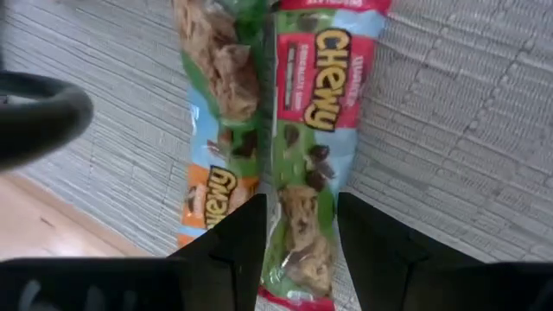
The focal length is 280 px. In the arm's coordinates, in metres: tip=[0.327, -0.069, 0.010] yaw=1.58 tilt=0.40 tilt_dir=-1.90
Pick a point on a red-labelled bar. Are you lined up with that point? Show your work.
Red-labelled bar: pixel (301, 215)
Going straight down, the gripper lands at: (304, 206)
Error right in the image: about 0.000 m
Error up in the image: about -0.003 m
Image right, in the arm's axes = (cos(yaw), sin(yaw)) = (cos(1.58), sin(1.58)) = (-0.009, 1.000)
Image up, in the arm's axes = (-sin(yaw), cos(yaw)) = (-1.000, -0.009)
Move = error right * image right + error up * image up = 0.000 * (-0.009, 1.000) + (-0.003) * (-1.000, -0.009) = (0.003, 0.000) m
Target = tip + move = (0.327, -0.069) + (0.003, 0.000) = (0.330, -0.069) m
Distance to move = sqrt(0.003^2 + 0.000^2) = 0.003 m
Lined up (within 0.02 m)? 0.003 < 0.02, so yes
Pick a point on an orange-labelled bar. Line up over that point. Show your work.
Orange-labelled bar: pixel (214, 130)
Going straight down, the gripper lands at: (304, 206)
Error right in the image: about -0.038 m
Error up in the image: about 0.029 m
Image right, in the arm's axes = (cos(yaw), sin(yaw)) = (cos(1.58), sin(1.58)) = (-0.009, 1.000)
Image up, in the arm's axes = (-sin(yaw), cos(yaw)) = (-1.000, -0.009)
Move = error right * image right + error up * image up = -0.038 * (-0.009, 1.000) + 0.029 * (-1.000, -0.009) = (-0.029, -0.038) m
Target = tip + move = (0.327, -0.069) + (-0.029, -0.038) = (0.298, -0.107) m
Distance to move = sqrt((-0.029)^2 + (-0.038)^2) = 0.048 m
Lined up already (within 0.02 m)? 0.048 >= 0.02, so no
